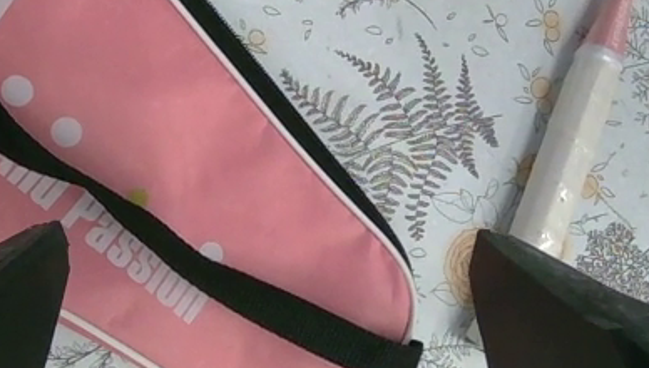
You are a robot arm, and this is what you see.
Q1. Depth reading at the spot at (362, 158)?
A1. 0.341 metres

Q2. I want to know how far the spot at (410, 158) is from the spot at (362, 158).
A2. 0.026 metres

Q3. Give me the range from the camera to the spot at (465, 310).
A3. 0.367 metres

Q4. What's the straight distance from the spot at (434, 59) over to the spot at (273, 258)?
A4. 0.129 metres

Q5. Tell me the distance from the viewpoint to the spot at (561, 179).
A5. 0.359 metres

